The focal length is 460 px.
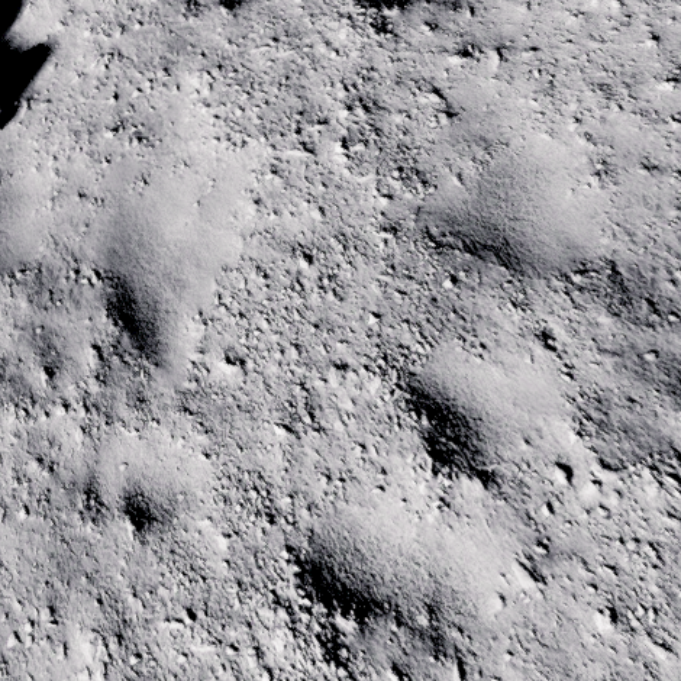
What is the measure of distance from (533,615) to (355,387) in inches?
56.9

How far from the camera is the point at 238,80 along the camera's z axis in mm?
3672

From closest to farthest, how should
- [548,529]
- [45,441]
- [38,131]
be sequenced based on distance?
[548,529], [45,441], [38,131]

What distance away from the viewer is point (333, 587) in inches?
103

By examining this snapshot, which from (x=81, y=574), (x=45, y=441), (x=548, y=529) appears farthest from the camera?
(x=45, y=441)

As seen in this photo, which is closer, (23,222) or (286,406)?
(286,406)

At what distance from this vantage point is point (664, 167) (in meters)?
2.73

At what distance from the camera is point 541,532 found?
2416mm

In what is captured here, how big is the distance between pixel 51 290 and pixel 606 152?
408 cm

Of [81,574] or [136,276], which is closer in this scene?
[81,574]

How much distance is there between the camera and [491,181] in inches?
116

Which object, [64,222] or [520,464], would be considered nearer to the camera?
[520,464]

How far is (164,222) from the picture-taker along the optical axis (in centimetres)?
354

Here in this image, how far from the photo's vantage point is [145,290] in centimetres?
344

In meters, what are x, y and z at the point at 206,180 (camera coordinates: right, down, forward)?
(-1.04, -1.24, 3.52)

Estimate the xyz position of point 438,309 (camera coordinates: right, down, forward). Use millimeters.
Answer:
(593, -195, 2825)

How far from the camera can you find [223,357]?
313cm

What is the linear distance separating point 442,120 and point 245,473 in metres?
2.68

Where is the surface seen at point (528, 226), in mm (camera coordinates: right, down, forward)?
(1147, -702, 2830)

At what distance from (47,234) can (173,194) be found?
116 centimetres

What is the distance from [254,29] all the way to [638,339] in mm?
3710

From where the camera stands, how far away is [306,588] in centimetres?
265

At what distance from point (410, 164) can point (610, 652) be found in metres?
2.90
